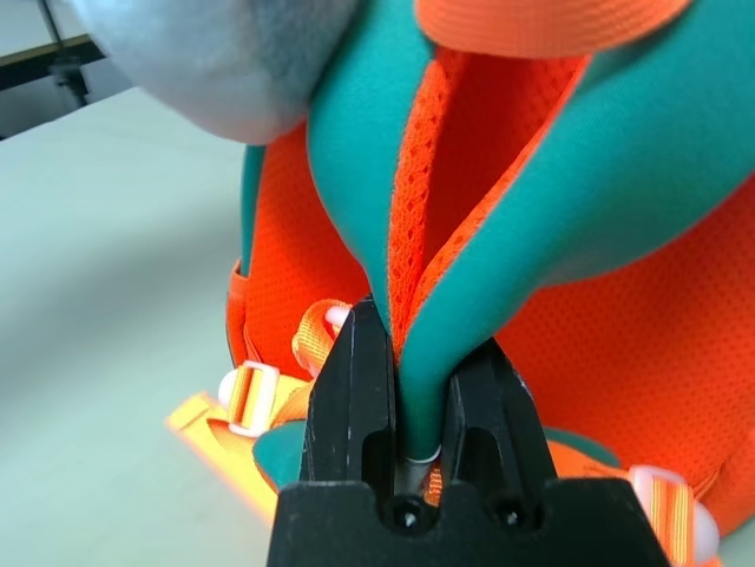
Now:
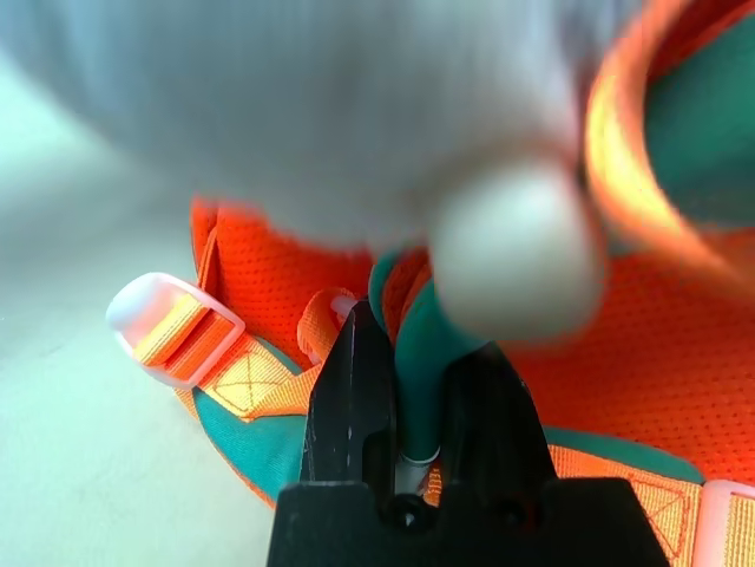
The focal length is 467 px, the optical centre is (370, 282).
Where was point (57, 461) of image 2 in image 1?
out of view
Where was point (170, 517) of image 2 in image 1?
out of view
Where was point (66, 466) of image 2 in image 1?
out of view
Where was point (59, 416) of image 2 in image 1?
out of view
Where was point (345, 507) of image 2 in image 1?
on the gripper
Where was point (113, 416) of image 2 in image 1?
out of view
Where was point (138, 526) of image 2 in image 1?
out of view
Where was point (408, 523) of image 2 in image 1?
on the gripper
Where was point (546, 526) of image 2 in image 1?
on the gripper
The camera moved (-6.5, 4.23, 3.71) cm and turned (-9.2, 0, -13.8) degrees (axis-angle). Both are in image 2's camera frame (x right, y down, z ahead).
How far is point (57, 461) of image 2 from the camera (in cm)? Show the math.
Same point in image 1: out of view, so can't triangulate
Depth ≈ 17.2 cm
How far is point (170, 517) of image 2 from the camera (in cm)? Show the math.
Same point in image 1: out of view, so can't triangulate
Depth ≈ 16.6 cm
